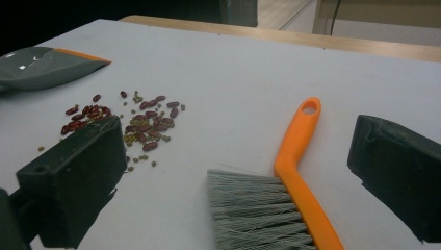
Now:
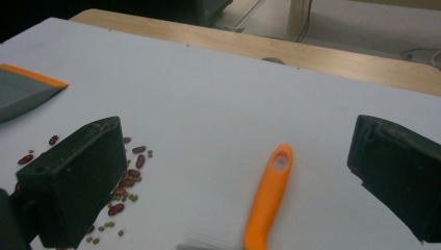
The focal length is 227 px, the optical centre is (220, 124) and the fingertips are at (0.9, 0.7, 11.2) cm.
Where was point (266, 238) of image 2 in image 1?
[298, 164]
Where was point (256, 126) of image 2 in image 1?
[284, 87]
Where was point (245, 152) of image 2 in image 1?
[274, 106]
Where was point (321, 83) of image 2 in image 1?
[348, 58]
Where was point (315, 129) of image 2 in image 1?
[343, 90]
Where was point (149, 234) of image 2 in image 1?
[180, 166]
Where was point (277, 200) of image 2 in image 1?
[307, 136]
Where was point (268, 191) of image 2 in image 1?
[298, 128]
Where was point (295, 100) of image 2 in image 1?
[322, 70]
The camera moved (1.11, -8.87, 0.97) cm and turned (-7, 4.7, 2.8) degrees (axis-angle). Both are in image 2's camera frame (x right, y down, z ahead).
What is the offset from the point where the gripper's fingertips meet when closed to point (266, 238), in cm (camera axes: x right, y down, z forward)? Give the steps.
Same point in image 1: (298, 164)
Lens distortion: small
Without the rotation = (298, 164) rotated by (7, -4.7, -2.8) degrees = (278, 132)
Shift in y = 132 - 238 = -106 px
Pixels from centre = 132 - 124 = 8 px
Depth = (focal length · move down - pixels from centre · move ahead) / shift = (227 · (-8.87) - 8 · 0.97) / (-106) = (-2013.49 - 7.76) / (-106) = -2021.25 / (-106) = 19.1 cm
Right of the camera = (x - centre x) · depth / focal length = (266 - 220) · 19.1 / 227 = 3.9 cm
Down from the camera = (y - centre y) · depth / focal length = (238 - 124) · 19.1 / 227 = 9.6 cm
From the fingertips = (right, down, depth) - fingertips = (3.9, 9.6, 19.1) - (0.9, 0.7, 11.2) = (3.0, 8.9, 7.9) cm
If I closed now, would that point be between the fingertips? no
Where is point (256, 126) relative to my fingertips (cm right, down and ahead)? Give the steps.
Same point in image 1: (284, 87)
Lens distortion: small
Without the rotation = (284, 87) rotated by (7, -4.7, -2.8) degrees = (263, 56)
Shift in y = 56 - 126 = -70 px
Pixels from centre = 56 - 124 = -68 px
Depth = (focal length · move down - pixels from centre · move ahead) / shift = (227 · (-8.87) - (-68) · 0.97) / (-70) = (-2013.49 - (-65.96)) / (-70) = -1947.53 / (-70) = 27.8 cm
Right of the camera = (x - centre x) · depth / focal length = (256 - 220) · 27.8 / 227 = 4.4 cm
Down from the camera = (y - centre y) · depth / focal length = (126 - 124) · 27.8 / 227 = 0.2 cm
From the fingertips = (right, down, depth) - fingertips = (4.4, 0.2, 27.8) - (0.9, 0.7, 11.2) = (3.5, -0.5, 16.6) cm
If I closed now, would that point be between the fingertips? no
